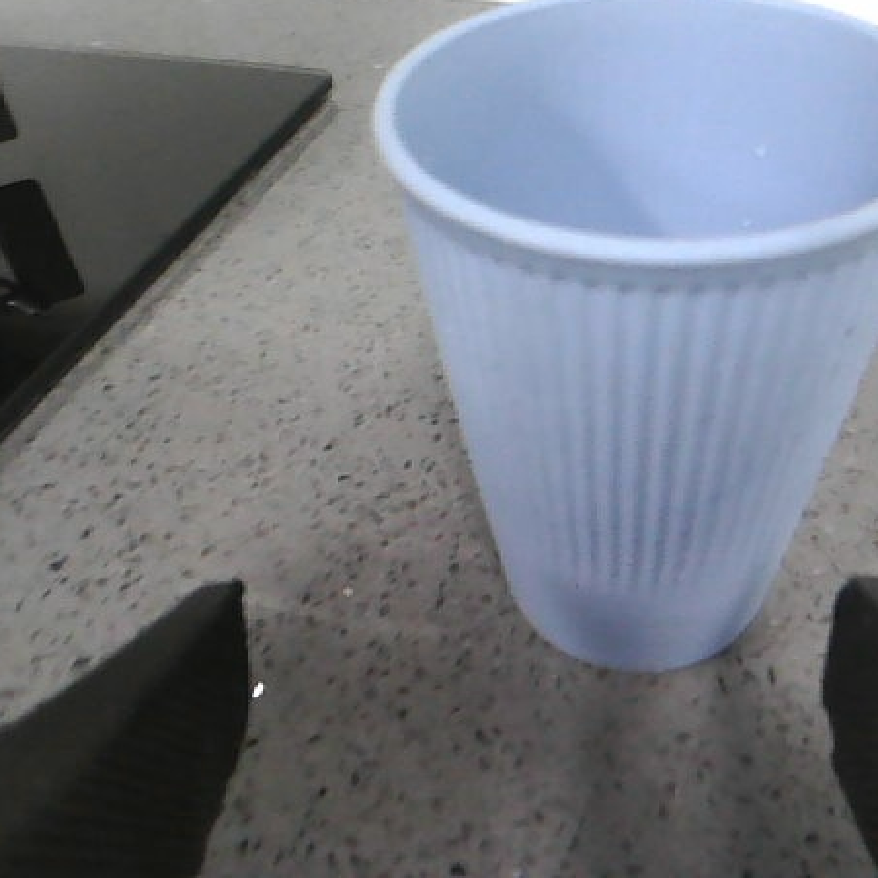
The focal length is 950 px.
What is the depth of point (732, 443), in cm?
13.6
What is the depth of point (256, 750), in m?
0.178
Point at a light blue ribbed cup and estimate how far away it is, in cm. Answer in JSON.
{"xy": [672, 186], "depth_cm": 18.6}
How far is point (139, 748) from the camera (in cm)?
8.5
